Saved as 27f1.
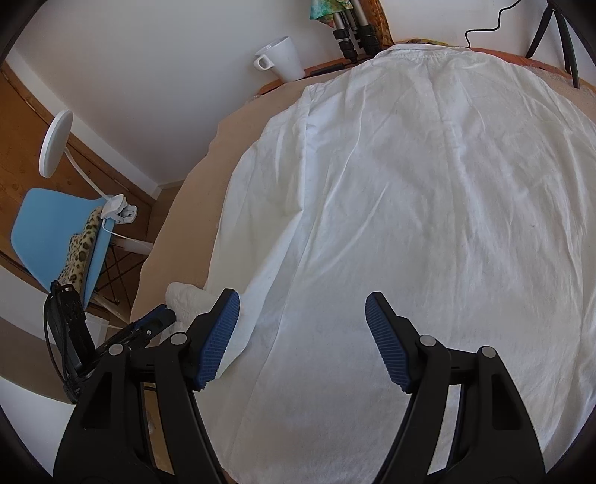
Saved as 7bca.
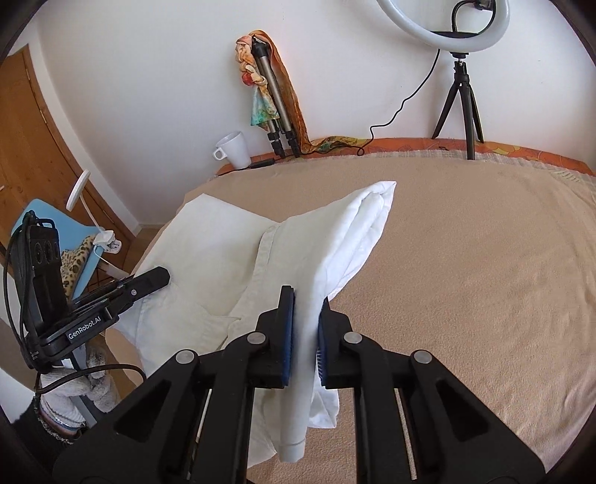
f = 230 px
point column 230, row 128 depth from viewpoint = 0.613 meters.
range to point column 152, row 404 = 0.043 meters.
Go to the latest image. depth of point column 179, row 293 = 0.183 meters.
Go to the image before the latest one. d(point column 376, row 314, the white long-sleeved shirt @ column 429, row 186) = 0.116 meters.
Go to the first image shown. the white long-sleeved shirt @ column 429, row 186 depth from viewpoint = 0.156 meters.
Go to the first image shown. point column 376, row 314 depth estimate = 0.097 meters.
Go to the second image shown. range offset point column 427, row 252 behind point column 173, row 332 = 0.089 meters.
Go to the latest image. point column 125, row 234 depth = 1.359 meters.
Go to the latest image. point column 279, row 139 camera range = 0.547 meters.
